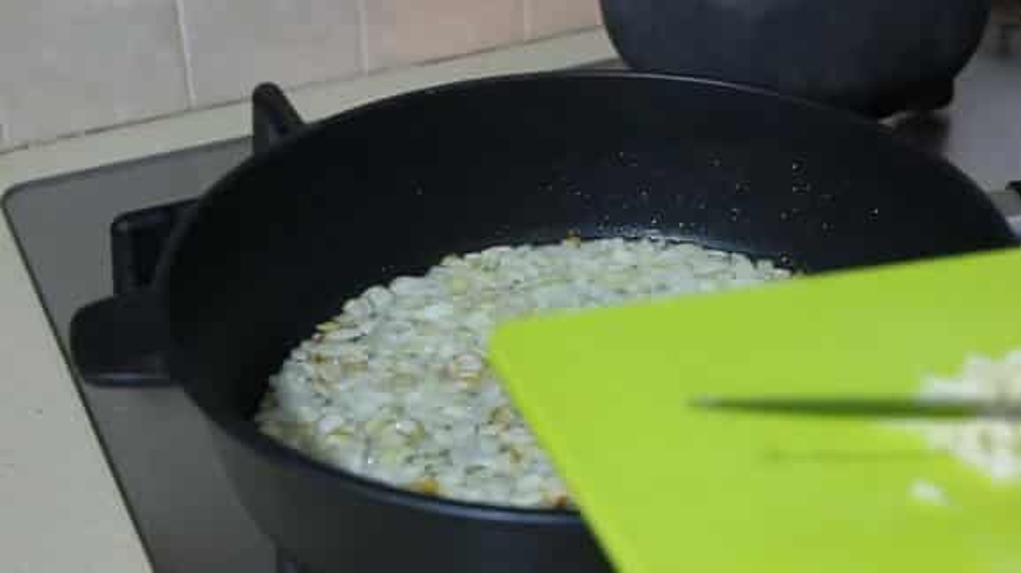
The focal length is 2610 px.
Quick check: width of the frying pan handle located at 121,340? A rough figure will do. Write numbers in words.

four centimetres

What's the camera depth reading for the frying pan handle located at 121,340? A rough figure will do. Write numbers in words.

ninety-seven centimetres

